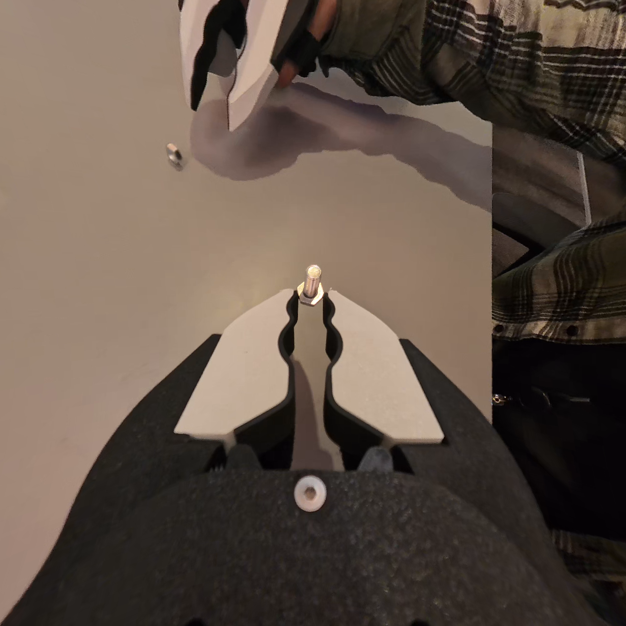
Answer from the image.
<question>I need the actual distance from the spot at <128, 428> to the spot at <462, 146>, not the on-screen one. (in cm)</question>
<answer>approximately 46.8 centimetres</answer>
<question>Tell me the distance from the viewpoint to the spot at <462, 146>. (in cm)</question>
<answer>approximately 36.3 centimetres</answer>
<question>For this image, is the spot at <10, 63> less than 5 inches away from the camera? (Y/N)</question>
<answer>N</answer>
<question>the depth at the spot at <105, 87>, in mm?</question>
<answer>approximately 245 millimetres</answer>
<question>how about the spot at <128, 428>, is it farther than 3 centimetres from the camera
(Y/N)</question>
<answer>Y</answer>
